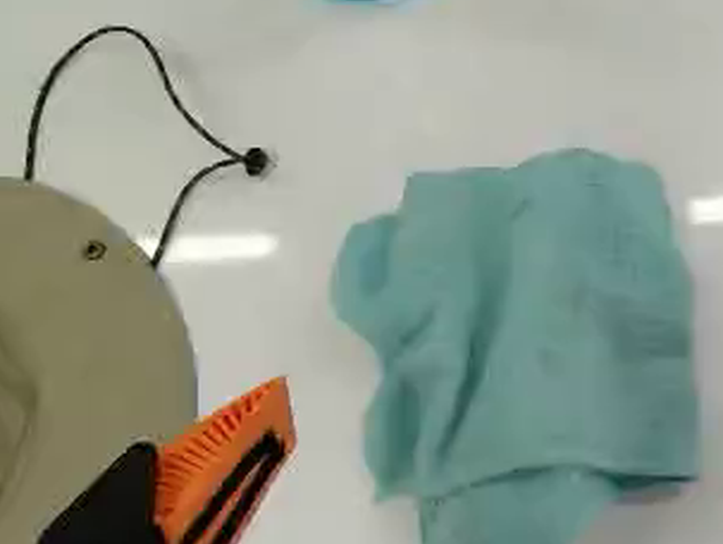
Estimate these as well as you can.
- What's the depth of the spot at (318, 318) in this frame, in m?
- It's about 0.346 m away.
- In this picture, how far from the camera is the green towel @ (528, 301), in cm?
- Maybe 26.6 cm.
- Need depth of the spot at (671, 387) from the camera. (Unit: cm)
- 26.0 cm, roughly.
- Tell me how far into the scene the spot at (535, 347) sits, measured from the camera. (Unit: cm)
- Close to 25.3 cm.
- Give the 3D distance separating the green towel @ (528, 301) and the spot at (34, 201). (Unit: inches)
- Looks like 13.0 in.
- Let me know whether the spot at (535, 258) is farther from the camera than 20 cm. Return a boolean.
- True
